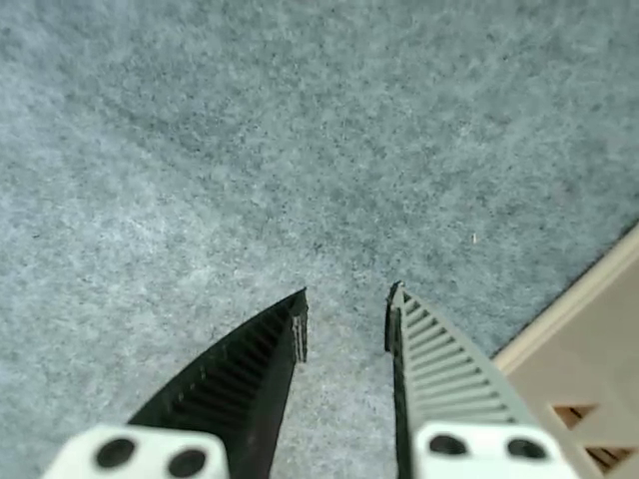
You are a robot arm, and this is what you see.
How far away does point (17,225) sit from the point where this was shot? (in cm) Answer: 13.5 cm
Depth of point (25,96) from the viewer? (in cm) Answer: 12.4 cm
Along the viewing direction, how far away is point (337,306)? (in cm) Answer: 14.2 cm
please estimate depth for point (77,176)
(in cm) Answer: 13.1 cm
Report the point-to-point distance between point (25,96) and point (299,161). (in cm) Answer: 7.7 cm
